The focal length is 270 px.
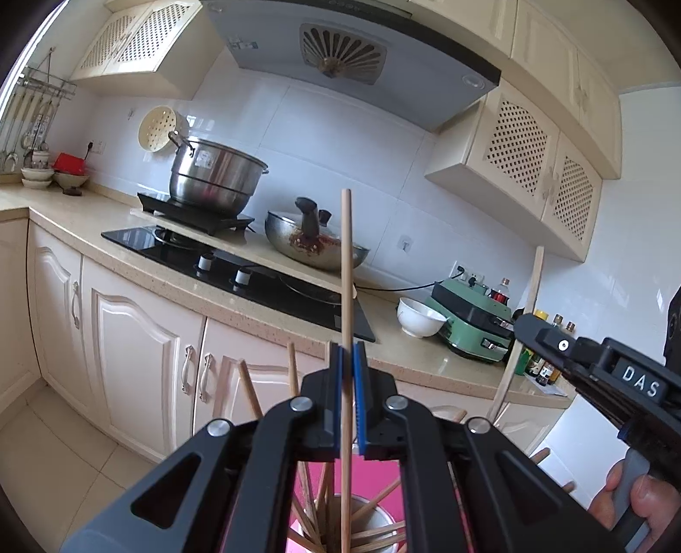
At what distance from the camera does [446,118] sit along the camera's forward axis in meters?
0.777

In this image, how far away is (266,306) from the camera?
0.546 metres

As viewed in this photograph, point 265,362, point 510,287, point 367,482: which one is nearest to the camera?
point 367,482

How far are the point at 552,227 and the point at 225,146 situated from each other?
1.103 meters

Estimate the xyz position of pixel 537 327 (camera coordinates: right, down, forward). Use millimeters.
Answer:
(114, 29, 121)

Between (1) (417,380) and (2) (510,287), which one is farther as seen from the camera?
(2) (510,287)

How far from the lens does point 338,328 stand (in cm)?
57.9

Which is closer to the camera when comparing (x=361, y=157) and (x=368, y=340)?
(x=368, y=340)

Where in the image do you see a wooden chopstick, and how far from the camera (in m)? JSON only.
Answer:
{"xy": [347, 272], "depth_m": 0.139}

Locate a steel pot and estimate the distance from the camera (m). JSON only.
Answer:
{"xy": [213, 177], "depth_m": 0.604}

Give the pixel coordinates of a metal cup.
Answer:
(377, 520)

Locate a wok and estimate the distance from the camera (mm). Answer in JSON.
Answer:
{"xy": [312, 246], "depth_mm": 617}

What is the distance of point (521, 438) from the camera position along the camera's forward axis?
64.2 centimetres

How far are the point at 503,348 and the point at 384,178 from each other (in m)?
0.750

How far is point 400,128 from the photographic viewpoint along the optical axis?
0.945m

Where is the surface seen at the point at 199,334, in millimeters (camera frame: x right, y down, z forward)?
(-289, 116, 480)

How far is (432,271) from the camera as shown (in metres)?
1.076

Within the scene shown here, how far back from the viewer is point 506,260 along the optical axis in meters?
1.094

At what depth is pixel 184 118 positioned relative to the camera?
2.850ft

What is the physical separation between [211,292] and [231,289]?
0.055 metres

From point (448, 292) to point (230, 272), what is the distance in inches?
26.11
